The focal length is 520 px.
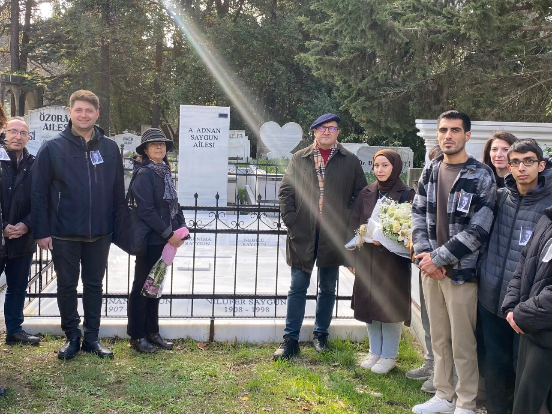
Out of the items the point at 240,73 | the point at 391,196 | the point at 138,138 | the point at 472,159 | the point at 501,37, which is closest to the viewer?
the point at 472,159

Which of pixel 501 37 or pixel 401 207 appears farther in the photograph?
pixel 501 37

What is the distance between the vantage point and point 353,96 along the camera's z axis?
12957 millimetres

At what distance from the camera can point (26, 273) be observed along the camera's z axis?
14.2 ft

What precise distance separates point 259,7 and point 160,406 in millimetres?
28027

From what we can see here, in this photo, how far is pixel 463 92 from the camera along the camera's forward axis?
10570 mm

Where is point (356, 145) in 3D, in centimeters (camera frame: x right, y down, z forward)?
(284, -218, 1837)

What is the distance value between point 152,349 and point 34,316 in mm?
1287

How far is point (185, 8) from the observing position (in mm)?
28791

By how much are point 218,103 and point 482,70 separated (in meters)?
19.0

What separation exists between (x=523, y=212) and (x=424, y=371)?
62.2 inches

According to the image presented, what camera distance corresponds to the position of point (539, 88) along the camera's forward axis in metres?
10.0

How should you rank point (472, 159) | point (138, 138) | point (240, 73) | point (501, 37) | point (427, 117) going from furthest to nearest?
1. point (240, 73)
2. point (138, 138)
3. point (427, 117)
4. point (501, 37)
5. point (472, 159)

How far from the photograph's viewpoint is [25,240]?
417cm

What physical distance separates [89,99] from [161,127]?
31198 millimetres

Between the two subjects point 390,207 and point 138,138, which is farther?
point 138,138

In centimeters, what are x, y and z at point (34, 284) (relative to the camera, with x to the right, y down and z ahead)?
(-260, 84, 567)

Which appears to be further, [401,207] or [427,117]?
[427,117]

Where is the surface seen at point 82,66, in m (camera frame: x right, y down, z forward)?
(-11.11, -8.06, 30.23)

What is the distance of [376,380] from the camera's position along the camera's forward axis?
3.86 meters

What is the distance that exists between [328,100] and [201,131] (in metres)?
15.2

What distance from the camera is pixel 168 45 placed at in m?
31.4

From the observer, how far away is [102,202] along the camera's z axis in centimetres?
404
